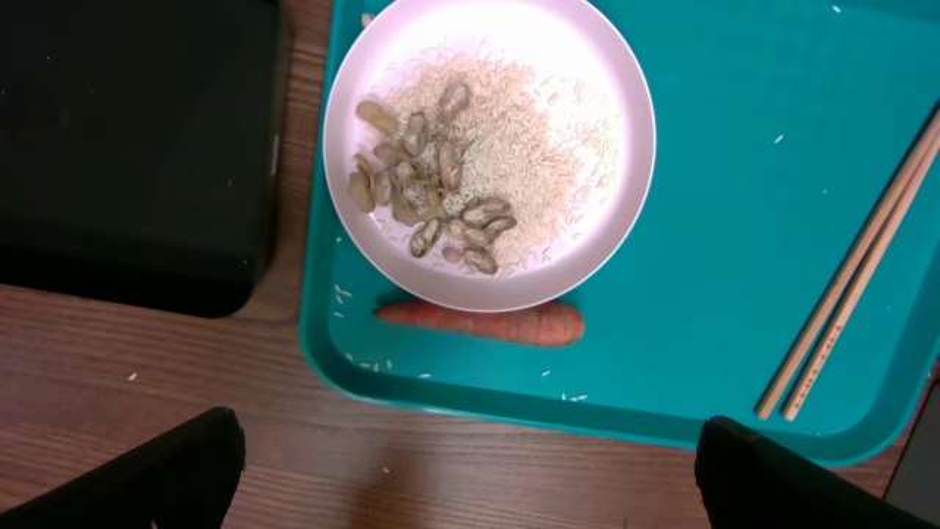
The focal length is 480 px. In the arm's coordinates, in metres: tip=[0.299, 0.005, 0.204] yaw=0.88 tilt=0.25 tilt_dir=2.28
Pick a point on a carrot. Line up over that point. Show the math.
Carrot: pixel (547, 325)
Spot straight below the gripper: (456, 252)
Offset right in the image ≈ 0.055 m
Offset up in the image ≈ -0.043 m
Image right, in the arm's axes = (cos(yaw), sin(yaw)) = (cos(0.88), sin(0.88)) = (0.637, 0.771)
Image up, in the arm's axes = (-sin(yaw), cos(yaw)) = (-0.771, 0.637)
Move = offset right × image right + offset up × image up = 0.055 × (0.637, 0.771) + (-0.043) × (-0.771, 0.637) = (0.068, 0.015) m
New position = tip + move = (0.299, 0.005) + (0.068, 0.015) = (0.367, 0.020) m
Length of the move = √(0.068² + 0.015²) = 0.070 m
Lined up already (within 0.02 m)? 0.070 ≥ 0.02, so no
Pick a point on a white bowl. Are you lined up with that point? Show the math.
White bowl: pixel (555, 36)
Spot straight below the gripper: (456, 252)
Offset right in the image ≈ 0.056 m
Offset up in the image ≈ 0.124 m
Image right, in the arm's axes = (cos(yaw), sin(yaw)) = (cos(0.88), sin(0.88)) = (0.637, 0.771)
Image up, in the arm's axes = (-sin(yaw), cos(yaw)) = (-0.771, 0.637)
Move = offset right × image right + offset up × image up = 0.056 × (0.637, 0.771) + 0.124 × (-0.771, 0.637) = (-0.060, 0.122) m
New position = tip + move = (0.299, 0.005) + (-0.060, 0.122) = (0.239, 0.127) m
Length of the move = √((-0.060)² + 0.122²) = 0.136 m
Lined up (within 0.02 m)? 0.136 ≥ 0.02, so no
